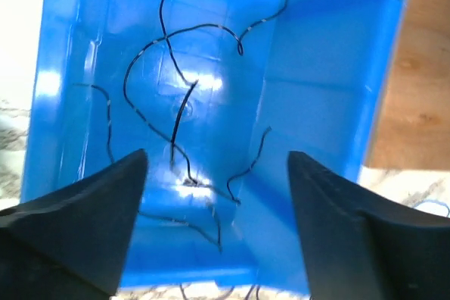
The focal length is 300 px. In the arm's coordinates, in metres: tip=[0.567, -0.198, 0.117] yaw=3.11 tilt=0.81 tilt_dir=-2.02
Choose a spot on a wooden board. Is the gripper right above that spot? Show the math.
Wooden board: at (423, 127)
Spot straight below the gripper: (180, 130)
Error right in the picture ≈ 0.257 m
Error up in the picture ≈ -0.015 m
Picture right, in the arm's axes = (cos(yaw), sin(yaw)) = (cos(3.11), sin(3.11)) = (-1.000, 0.032)
Picture up, in the arm's axes = (-sin(yaw), cos(yaw)) = (-0.032, -1.000)
Move = error right × picture right + error up × picture up = 0.257 × (-1.000, 0.032) + (-0.015) × (-0.032, -1.000) = (-0.257, 0.023) m
Goal = tip + move = (0.567, -0.198) + (-0.257, 0.023) = (0.310, -0.175) m
Length of the move = √((-0.257)² + 0.023²) = 0.258 m
Lined up (within 0.02 m)? 0.258 ≥ 0.02, so no
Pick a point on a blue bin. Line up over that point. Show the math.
Blue bin: at (306, 79)
Spot straight below the gripper: (180, 130)
Error right in the picture ≈ 0.073 m
Error up in the picture ≈ 0.037 m
Picture right, in the arm's axes = (cos(yaw), sin(yaw)) = (cos(3.11), sin(3.11)) = (-1.000, 0.032)
Picture up, in the arm's axes = (-sin(yaw), cos(yaw)) = (-0.032, -1.000)
Move = error right × picture right + error up × picture up = 0.073 × (-1.000, 0.032) + 0.037 × (-0.032, -1.000) = (-0.074, -0.035) m
Goal = tip + move = (0.567, -0.198) + (-0.074, -0.035) = (0.493, -0.233) m
Length of the move = √((-0.074)² + (-0.035)²) = 0.082 m
Lined up before moving (within 0.02 m)? 0.082 ≥ 0.02, so no
